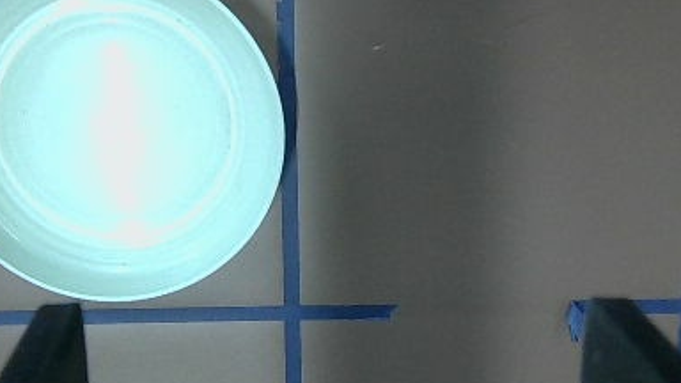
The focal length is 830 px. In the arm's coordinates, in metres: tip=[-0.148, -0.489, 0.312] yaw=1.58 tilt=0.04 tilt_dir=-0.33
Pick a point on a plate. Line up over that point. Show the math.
Plate: at (103, 112)
Where the gripper would land: (313, 57)
Offset right in the picture ~ -0.119 m
Offset up in the picture ~ -0.030 m
Picture right, in the arm's axes = (cos(yaw), sin(yaw)) = (cos(1.58), sin(1.58)) = (-0.009, 1.000)
Picture up, in the arm's axes = (-sin(yaw), cos(yaw)) = (-1.000, -0.009)
Move = offset right * picture right + offset up * picture up = -0.119 * (-0.009, 1.000) + (-0.030) * (-1.000, -0.009) = (0.031, -0.119) m
New position = tip + move = (-0.148, -0.489) + (0.031, -0.119) = (-0.117, -0.608) m
Length of the move = sqrt(0.031**2 + (-0.119)**2) = 0.123 m
Already lined up (within 0.02 m)? 0.123 >= 0.02, so no
